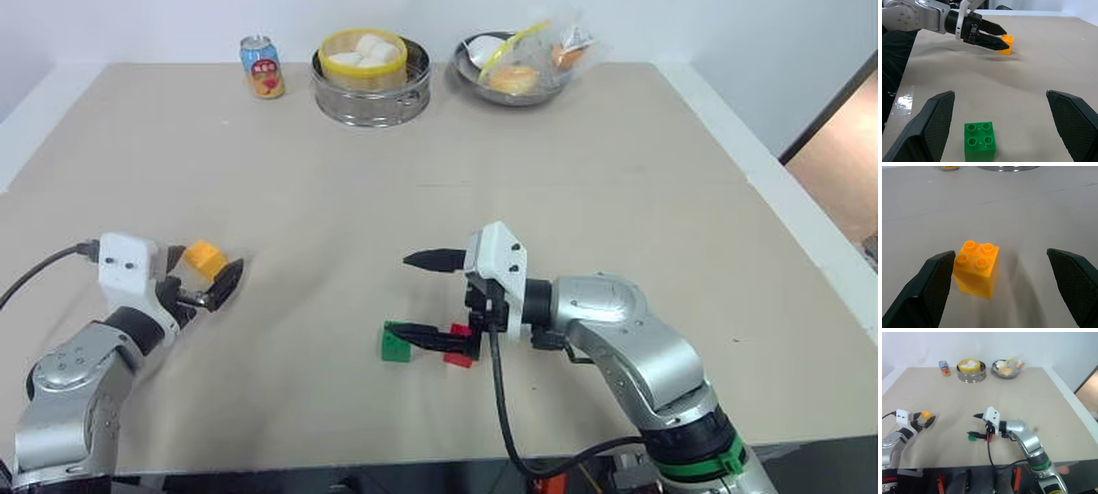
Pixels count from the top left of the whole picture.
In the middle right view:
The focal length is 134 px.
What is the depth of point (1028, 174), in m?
0.349
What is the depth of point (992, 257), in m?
0.113
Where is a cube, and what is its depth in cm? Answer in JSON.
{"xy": [978, 268], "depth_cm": 10.3}
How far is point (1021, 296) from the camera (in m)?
0.124
